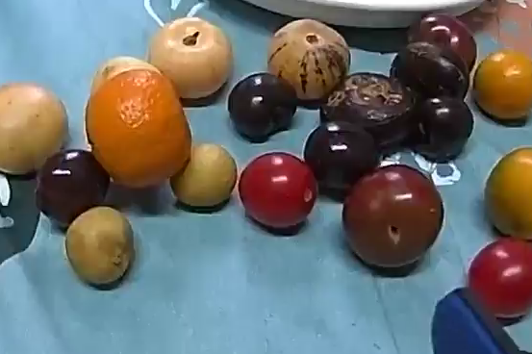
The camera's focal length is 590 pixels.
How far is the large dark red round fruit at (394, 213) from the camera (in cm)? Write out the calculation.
True size: about 4.1 cm
Edge pixels: (360, 260), (424, 174)
Size in pixels = sqrt((424 - 360)^2 + (260 - 174)^2) = 107 px
Distance = focal length * true size / size in pixels = 590 * 4.1 / 107 = 22.6 cm
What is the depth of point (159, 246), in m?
0.236
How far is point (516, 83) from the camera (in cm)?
26.9
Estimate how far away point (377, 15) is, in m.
0.312
